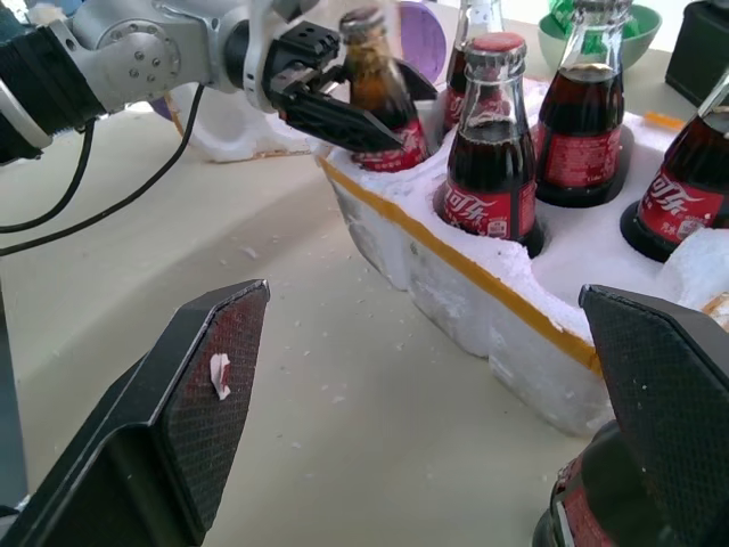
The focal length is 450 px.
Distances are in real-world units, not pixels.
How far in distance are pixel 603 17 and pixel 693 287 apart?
0.475 feet

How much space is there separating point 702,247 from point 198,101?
417 mm

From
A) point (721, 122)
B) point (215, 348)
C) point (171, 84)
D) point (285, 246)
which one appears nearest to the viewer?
point (215, 348)

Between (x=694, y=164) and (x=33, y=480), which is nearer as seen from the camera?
(x=694, y=164)

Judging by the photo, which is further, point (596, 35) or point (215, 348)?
point (596, 35)

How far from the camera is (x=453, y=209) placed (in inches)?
9.97

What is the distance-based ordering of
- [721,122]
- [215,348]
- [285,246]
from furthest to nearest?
1. [285,246]
2. [721,122]
3. [215,348]

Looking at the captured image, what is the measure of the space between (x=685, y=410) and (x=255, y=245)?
39.6 centimetres

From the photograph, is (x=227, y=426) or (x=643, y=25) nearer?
(x=227, y=426)

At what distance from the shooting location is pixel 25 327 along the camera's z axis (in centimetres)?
40.3

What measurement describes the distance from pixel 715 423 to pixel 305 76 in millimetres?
275

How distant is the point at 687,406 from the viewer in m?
0.07

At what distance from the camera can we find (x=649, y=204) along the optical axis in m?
0.24

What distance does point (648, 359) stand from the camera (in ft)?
0.25

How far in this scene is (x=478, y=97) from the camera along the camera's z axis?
0.22 meters

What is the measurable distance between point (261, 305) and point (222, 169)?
489 mm

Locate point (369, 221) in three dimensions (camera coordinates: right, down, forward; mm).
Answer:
(8, -36, 308)

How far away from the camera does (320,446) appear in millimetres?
280

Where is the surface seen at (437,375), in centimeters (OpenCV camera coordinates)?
(5.3, 6.8, 29.9)

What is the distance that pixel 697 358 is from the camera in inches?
2.59

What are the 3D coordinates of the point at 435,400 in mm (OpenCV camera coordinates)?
(50, 81, 287)

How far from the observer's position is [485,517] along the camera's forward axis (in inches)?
9.37

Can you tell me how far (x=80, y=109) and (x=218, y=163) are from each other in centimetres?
28.2
